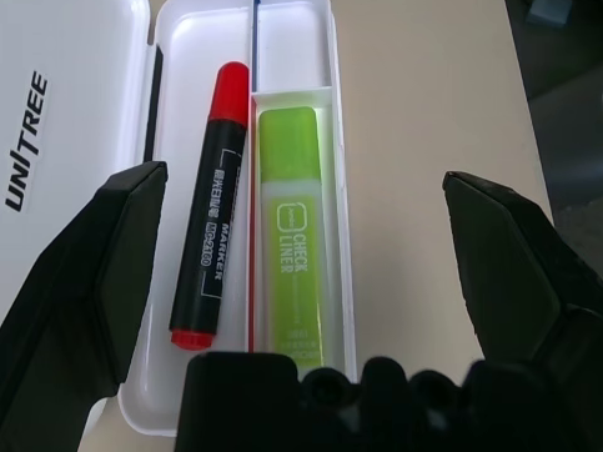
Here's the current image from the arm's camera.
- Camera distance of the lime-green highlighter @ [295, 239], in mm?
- 193 millimeters.
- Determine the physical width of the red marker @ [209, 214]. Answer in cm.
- 1.8 centimeters.
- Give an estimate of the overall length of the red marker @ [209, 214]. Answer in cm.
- 12.6 centimeters.
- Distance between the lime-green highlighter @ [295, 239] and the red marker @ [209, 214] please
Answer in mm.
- 36 millimeters.
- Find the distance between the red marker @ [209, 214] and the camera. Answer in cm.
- 20.0 centimeters.
